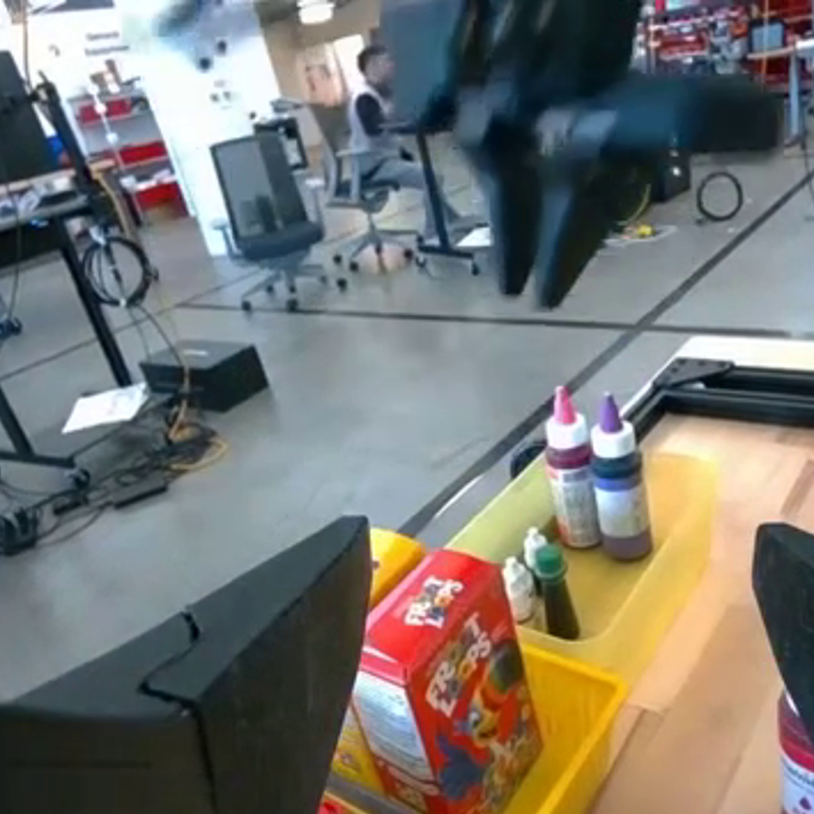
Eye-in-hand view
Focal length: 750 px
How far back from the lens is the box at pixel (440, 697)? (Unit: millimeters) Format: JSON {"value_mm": 307}
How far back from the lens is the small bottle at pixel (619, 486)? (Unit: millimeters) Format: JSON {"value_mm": 486}
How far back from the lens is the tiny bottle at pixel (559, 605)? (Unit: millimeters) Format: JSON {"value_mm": 444}
